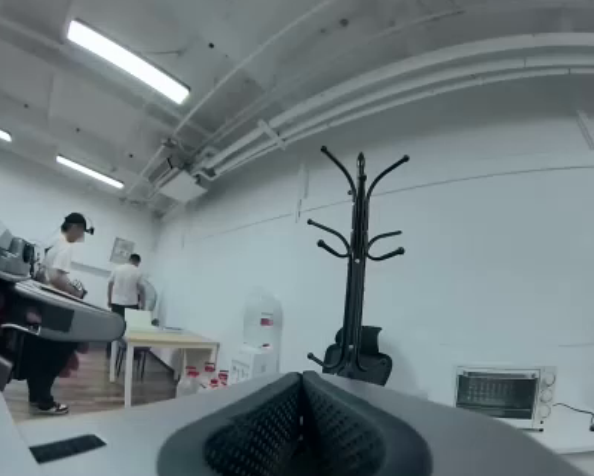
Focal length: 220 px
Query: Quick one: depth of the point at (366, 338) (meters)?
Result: ~1.33 m
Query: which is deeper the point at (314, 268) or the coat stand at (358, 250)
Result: the point at (314, 268)
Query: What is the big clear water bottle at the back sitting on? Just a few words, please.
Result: a white water dispenser
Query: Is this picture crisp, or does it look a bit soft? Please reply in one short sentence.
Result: The picture looks a bit soft, with little fine detail.
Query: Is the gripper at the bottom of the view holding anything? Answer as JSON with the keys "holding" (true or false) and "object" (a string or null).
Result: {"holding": false, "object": null}
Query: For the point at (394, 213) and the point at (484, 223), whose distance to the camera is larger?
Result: the point at (394, 213)
